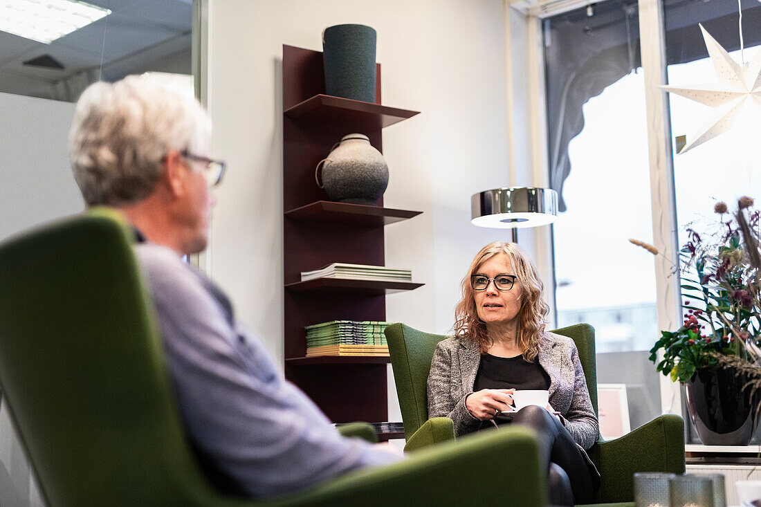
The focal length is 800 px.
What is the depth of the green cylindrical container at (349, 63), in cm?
365.6
